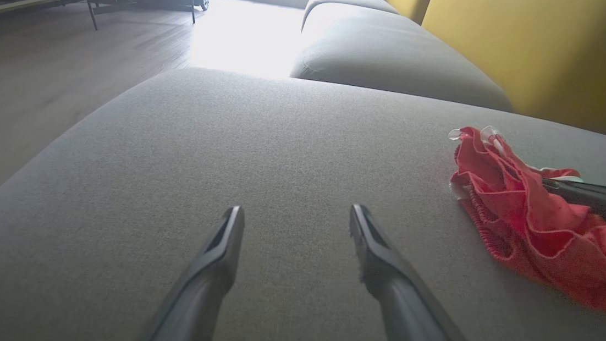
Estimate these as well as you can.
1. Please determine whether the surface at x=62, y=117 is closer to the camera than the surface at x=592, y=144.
No.
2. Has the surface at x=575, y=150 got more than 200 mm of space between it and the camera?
Yes.
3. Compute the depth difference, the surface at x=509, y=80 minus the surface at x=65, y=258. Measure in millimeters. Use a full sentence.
Compared with the surface at x=65, y=258, the surface at x=509, y=80 is farther from the lens by 537 mm.
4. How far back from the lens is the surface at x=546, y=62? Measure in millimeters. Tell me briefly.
The depth of the surface at x=546, y=62 is 614 mm.
